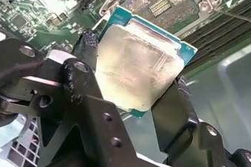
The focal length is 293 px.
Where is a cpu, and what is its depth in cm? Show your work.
Pixel: (142, 68)
Edge pixels: (97, 44), (170, 85)
Span in the image = √((170 - 97)² + (85 - 44)²) = 84 px
Actual span ≈ 4.2 cm
Depth = focal length · actual span / span in the image = 293 · 4.2 / 84 = 14.7 cm
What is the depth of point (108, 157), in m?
0.07
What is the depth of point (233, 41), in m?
0.30
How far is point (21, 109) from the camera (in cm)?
10.2
